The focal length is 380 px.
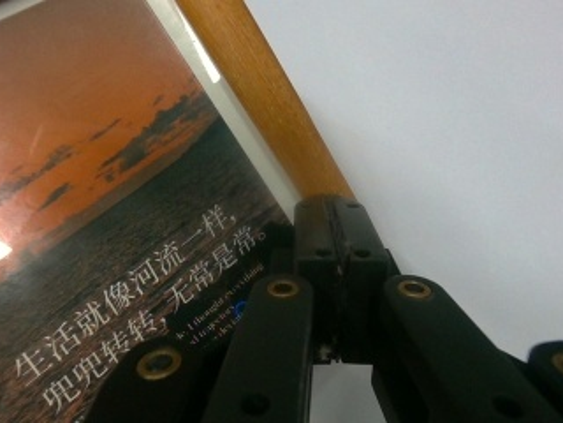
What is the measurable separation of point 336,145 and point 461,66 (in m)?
0.079

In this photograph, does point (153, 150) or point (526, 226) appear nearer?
point (153, 150)

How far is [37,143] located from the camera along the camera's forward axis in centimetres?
9.2

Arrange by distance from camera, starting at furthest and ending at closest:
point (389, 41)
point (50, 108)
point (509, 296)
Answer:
1. point (389, 41)
2. point (509, 296)
3. point (50, 108)

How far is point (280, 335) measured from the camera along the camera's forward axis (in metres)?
0.059

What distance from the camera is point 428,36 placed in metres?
0.186

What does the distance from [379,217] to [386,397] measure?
0.082 metres

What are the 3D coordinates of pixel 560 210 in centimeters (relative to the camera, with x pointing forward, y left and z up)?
(15.0, -11.1, 0.0)

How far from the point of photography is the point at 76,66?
96 millimetres

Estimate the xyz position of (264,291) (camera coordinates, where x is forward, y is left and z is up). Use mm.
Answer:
(71, 3, -15)

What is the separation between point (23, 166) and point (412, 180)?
0.420 feet

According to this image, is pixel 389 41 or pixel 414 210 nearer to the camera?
pixel 414 210

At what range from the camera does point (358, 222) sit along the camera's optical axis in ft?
0.294

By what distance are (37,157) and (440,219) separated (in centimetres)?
13.1

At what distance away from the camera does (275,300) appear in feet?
0.224

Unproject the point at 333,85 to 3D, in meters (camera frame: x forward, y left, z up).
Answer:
(0.168, -0.023, 0.056)

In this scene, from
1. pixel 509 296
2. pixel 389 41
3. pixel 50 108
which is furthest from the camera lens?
pixel 389 41

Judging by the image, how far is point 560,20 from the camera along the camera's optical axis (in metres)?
0.198

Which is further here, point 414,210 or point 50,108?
point 414,210

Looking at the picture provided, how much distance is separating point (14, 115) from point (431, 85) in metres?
0.158

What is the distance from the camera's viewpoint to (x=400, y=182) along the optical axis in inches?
5.91

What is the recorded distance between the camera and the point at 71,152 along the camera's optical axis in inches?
3.67
